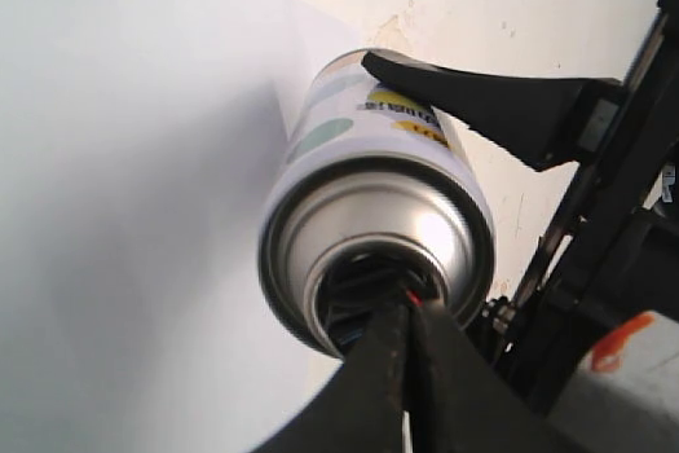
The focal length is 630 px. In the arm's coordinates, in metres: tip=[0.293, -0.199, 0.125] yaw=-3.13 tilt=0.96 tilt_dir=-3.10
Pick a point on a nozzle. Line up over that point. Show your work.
Nozzle: pixel (370, 280)
Going straight down, the gripper lands at: (26, 220)
Offset right in the picture ≈ 0.012 m
Offset up in the picture ≈ 0.010 m (measured parallel to the ground, though from here the point appears below the landing spot)
Picture right, in the arm's axes = (cos(yaw), sin(yaw)) = (cos(-3.13), sin(-3.13)) = (-1.000, -0.012)
Picture up, in the arm's axes = (-sin(yaw), cos(yaw)) = (0.012, -1.000)
Move = offset right · picture right + offset up · picture up = 0.012 · (-1.000, -0.012) + 0.010 · (0.012, -1.000) = (-0.012, -0.010) m
New position = tip + move = (0.293, -0.199) + (-0.012, -0.010) = (0.281, -0.209) m
Length of the move = √((-0.012)² + (-0.010)²) = 0.016 m
Lined up already (within 0.02 m)? 0.016 < 0.02, so yes
